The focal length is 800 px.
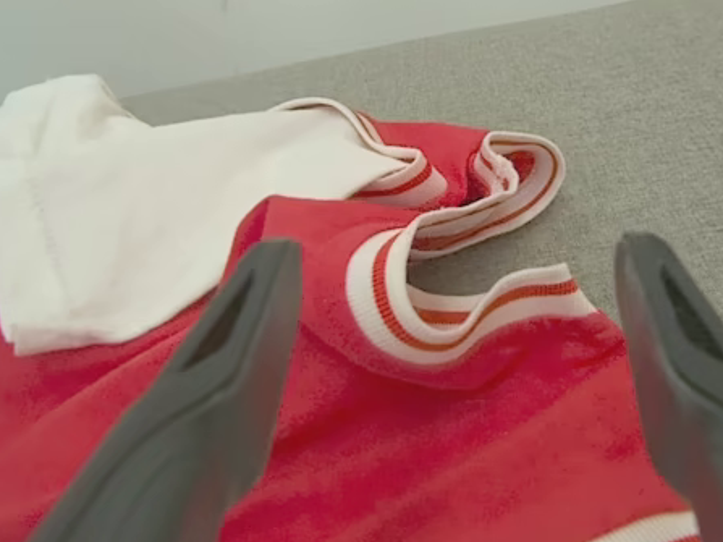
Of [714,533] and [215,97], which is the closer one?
[714,533]

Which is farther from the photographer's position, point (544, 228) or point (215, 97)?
point (215, 97)

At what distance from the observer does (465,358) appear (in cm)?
17.9

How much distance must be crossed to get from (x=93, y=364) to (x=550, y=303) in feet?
0.413

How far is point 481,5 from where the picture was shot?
571mm

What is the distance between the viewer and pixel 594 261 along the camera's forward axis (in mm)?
231

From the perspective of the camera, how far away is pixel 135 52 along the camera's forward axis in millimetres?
617

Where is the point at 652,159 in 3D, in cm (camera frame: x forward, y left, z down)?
(26.6, -10.2, -3.9)

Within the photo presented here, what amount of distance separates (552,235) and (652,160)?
53 millimetres

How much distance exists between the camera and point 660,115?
0.289 m

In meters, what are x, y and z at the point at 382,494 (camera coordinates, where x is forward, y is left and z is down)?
(0.184, -0.005, 0.051)

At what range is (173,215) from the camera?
0.247 m

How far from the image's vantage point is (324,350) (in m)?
0.191

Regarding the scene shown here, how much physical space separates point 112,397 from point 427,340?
0.266ft

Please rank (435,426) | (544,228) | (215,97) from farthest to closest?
(215,97)
(544,228)
(435,426)

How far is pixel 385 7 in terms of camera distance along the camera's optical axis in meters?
0.579

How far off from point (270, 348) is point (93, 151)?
0.603ft

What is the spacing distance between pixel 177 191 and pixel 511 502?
0.460ft

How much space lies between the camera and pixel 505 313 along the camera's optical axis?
181 millimetres

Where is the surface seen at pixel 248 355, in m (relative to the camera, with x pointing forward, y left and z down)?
(0.092, 0.012, 0.009)

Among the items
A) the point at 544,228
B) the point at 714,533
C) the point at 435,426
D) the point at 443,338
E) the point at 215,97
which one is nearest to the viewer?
the point at 714,533

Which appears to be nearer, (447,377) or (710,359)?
(710,359)

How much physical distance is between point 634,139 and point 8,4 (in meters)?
0.500
